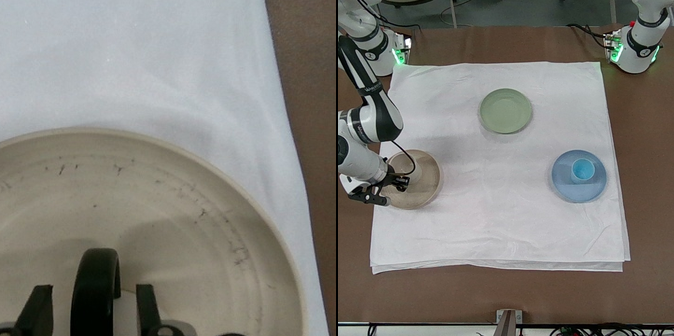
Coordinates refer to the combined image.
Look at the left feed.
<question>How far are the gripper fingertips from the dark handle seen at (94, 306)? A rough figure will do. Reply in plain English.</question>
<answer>The gap between the jaw tips and the dark handle seen at (94, 306) is about 1 in.</answer>
